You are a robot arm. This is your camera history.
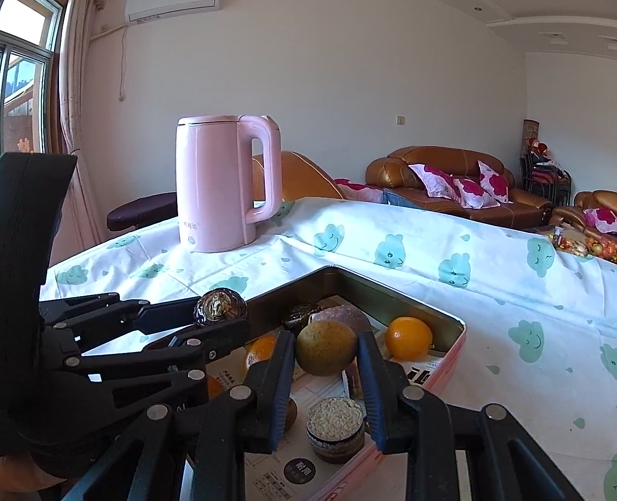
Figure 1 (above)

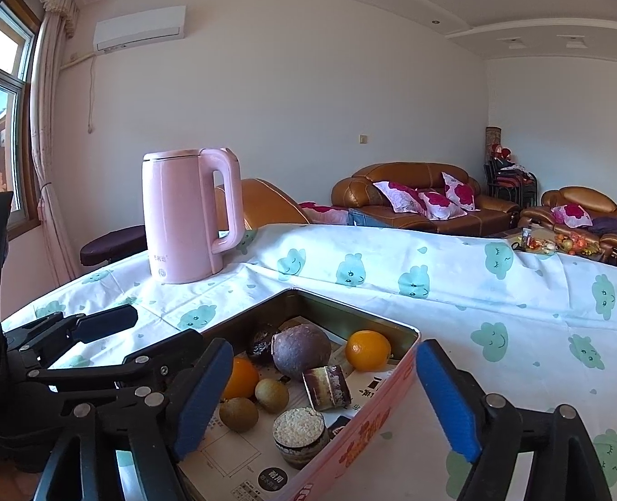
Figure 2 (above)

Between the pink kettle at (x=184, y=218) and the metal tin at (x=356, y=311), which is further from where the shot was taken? The pink kettle is the farther one.
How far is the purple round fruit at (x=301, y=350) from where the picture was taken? Looks like 0.202 m.
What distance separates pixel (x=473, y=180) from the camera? Approximately 3.068 m.
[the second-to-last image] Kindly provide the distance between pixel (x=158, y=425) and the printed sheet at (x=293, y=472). Best guess: 0.114 m.
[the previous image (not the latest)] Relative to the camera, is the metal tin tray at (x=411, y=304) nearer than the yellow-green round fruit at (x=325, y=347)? no
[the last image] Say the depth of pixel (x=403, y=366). Roughly 0.170 m.
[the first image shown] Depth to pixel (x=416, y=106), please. The camera is 2.435 m from pixel (x=416, y=106).
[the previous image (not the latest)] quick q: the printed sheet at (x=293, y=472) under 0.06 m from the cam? no
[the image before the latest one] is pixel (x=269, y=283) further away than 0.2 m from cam yes
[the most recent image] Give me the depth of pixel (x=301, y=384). Maybe 0.216 m.
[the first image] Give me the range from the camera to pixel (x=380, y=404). 0.069 m or so.
